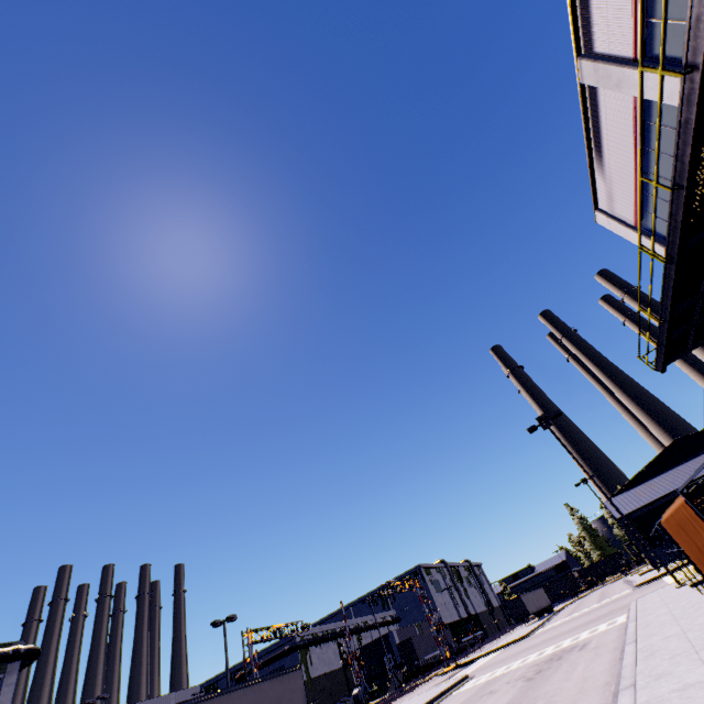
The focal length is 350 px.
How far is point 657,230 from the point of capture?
634 inches

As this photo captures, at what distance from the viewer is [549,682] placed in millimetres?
11875

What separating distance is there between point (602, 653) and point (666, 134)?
18.4 meters

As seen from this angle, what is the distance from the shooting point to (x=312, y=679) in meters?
51.5

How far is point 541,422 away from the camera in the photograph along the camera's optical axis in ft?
77.9

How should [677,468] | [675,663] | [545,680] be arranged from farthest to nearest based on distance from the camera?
[677,468] → [545,680] → [675,663]

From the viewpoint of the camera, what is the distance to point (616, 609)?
23.4 metres

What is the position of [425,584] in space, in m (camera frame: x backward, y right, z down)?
(-73.12, 15.20, 48.33)

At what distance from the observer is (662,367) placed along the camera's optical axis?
54.8ft

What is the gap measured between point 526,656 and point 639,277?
22905 mm

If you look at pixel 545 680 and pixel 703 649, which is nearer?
pixel 703 649

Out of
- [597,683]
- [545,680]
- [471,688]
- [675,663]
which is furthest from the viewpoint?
[471,688]

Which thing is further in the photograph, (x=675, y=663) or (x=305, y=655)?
(x=305, y=655)

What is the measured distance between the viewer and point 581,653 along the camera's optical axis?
14.2m

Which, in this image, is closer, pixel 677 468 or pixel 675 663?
pixel 675 663

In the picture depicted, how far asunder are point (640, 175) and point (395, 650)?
234 ft

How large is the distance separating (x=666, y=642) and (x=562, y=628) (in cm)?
2562

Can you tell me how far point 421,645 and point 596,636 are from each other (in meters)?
39.8

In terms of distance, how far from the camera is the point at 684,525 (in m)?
6.68

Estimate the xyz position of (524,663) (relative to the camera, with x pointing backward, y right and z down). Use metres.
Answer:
(-18.73, 9.16, 16.60)

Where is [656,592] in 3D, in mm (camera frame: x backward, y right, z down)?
(-19672, 16998, 13432)

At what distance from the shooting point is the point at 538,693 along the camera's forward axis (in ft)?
36.4

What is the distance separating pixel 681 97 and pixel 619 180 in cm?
1044
